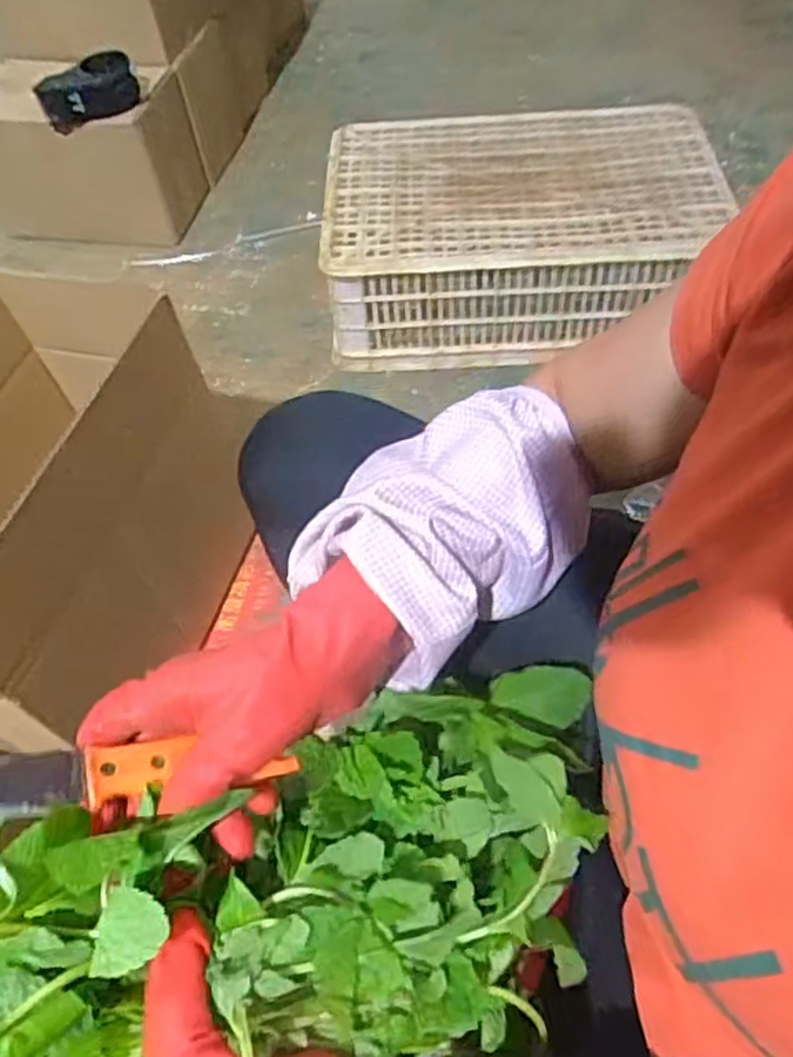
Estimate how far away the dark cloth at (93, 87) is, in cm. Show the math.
Edge pixels: (44, 113), (136, 75)
True span ~ 15.4 cm
Span in the image = sqrt((136 - 44)**2 + (113 - 75)**2) = 100 px
Focal length ~ 780 px
Distance = focal length * true span / span in the image = 780 * 15.4 / 100 = 120.1 cm
